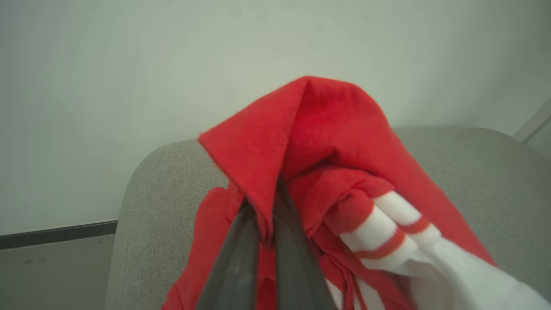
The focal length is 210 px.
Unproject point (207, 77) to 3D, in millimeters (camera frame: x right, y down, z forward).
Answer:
(-105, -147, 320)

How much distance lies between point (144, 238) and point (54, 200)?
395 mm

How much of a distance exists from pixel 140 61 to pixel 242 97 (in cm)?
15.1

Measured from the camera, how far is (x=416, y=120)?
48.6cm

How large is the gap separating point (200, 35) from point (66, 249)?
0.56 metres

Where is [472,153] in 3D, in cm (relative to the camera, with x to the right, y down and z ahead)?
(38.4, -3.8, 39.5)

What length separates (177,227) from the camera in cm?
20.8

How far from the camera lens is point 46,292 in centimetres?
40.1

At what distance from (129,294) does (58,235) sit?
1.602ft

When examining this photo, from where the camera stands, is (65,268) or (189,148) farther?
(65,268)

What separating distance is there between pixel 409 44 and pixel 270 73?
241mm

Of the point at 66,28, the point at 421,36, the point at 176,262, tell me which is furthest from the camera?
the point at 421,36

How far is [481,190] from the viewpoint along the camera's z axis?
0.30 meters

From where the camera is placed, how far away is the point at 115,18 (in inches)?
9.53

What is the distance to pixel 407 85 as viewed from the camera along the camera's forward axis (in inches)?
15.96

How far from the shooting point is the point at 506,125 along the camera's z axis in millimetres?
604

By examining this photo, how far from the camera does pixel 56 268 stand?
43.3 cm

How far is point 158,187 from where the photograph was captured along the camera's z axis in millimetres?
247

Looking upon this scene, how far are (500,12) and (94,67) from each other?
2.144ft

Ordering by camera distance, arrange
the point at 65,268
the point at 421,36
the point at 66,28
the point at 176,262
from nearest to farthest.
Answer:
the point at 176,262
the point at 66,28
the point at 421,36
the point at 65,268

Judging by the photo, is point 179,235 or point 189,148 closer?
point 179,235

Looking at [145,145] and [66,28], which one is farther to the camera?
[145,145]

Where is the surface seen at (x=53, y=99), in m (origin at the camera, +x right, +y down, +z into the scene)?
(-0.323, -0.108, 0.287)
